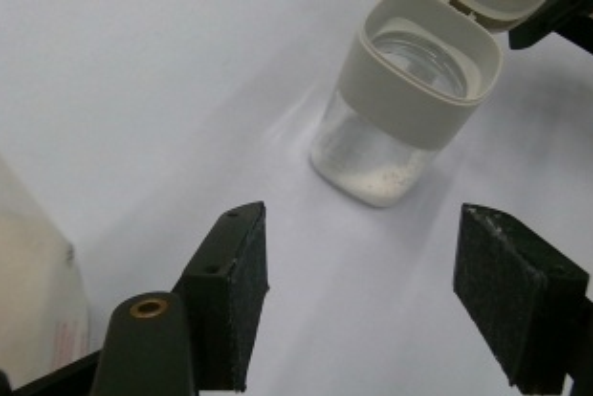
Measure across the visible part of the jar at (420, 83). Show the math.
True span ≈ 6.6 cm
Edges: (353, 44), (471, 112)
Span in the image = √((471 − 353)² + (112 − 44)²) = 136 px
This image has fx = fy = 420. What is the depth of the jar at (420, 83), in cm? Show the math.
Distance from the camera = focal length × true span ÷ span in the image = 420 × 6.6 ÷ 136 = 20.4 cm
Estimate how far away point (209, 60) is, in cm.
30.2
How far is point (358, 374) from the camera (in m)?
0.228
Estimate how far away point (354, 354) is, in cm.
23.3
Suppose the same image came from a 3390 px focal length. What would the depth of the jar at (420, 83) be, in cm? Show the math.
Distance from the camera = focal length × true span ÷ span in the image = 3390 × 6.6 ÷ 136 = 164.5 cm
